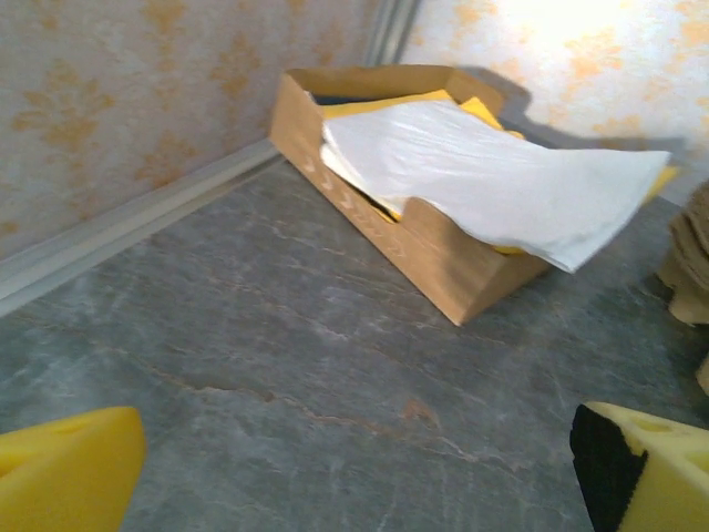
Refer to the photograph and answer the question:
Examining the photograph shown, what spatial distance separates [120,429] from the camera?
8.7 cm

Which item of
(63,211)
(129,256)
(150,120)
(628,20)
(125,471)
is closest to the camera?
(125,471)

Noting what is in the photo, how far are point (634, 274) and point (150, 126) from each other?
387mm

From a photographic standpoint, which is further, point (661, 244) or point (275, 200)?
point (661, 244)

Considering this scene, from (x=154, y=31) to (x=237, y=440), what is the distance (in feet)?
0.803

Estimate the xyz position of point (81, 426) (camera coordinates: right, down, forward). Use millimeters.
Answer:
(-51, 30, 82)

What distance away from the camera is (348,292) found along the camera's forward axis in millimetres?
251

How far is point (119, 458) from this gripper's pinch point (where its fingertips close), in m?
0.048

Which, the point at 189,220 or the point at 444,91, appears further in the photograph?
the point at 444,91

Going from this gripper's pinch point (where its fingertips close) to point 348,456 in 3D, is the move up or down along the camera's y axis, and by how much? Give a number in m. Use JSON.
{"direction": "down", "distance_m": 0.045}

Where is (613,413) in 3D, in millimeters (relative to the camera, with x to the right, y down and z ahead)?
(50, 28, 82)

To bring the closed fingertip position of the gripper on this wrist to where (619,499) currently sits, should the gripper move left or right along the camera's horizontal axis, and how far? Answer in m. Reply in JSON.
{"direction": "right", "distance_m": 0.048}

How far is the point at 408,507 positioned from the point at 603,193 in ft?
0.786

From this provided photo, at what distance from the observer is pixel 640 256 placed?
37.5 centimetres

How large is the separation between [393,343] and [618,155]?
23.8 cm

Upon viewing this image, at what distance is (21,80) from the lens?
21.6 cm

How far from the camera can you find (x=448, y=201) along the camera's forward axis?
234 mm

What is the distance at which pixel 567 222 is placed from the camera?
0.229m

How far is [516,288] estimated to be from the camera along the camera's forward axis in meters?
0.287

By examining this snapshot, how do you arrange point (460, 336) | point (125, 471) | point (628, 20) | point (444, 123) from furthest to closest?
point (628, 20), point (444, 123), point (460, 336), point (125, 471)

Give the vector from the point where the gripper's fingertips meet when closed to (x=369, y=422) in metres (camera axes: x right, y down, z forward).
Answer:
(0.008, 0.035, 0.102)

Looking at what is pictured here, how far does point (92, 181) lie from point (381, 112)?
0.216 m

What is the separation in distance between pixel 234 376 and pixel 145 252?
0.089 metres

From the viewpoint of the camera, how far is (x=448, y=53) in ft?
1.723

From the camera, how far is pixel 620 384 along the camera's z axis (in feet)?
0.839

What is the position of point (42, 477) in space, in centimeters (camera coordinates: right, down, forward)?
(-4.8, 3.3, 6.7)

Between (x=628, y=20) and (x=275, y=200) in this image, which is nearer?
(x=275, y=200)
